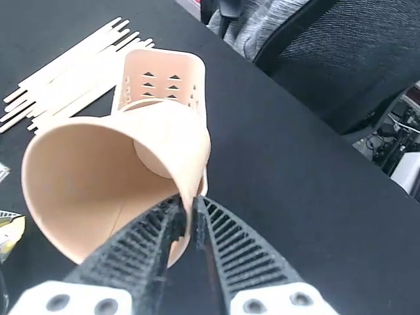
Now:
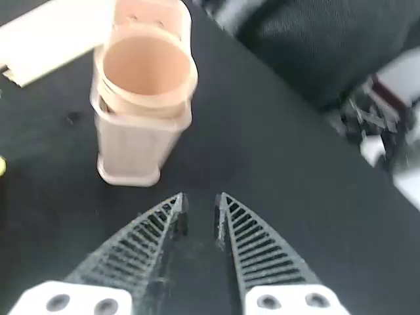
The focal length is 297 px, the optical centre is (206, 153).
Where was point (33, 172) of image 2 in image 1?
hidden
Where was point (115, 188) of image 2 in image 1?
hidden
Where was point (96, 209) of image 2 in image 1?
hidden
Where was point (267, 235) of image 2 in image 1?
on the gripper
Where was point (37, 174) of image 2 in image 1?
hidden
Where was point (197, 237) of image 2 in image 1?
hidden
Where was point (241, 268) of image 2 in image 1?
on the gripper
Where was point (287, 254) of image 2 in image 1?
on the gripper
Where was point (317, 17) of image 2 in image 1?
[335, 40]
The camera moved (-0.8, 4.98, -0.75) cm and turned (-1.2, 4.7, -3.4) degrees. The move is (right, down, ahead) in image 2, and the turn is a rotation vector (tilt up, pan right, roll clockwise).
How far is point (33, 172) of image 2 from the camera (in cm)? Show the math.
Same point in image 1: hidden, so can't triangulate
Estimated depth ≈ 34.7 cm
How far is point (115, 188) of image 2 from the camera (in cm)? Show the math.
Same point in image 1: hidden, so can't triangulate
Estimated depth ≈ 36.4 cm
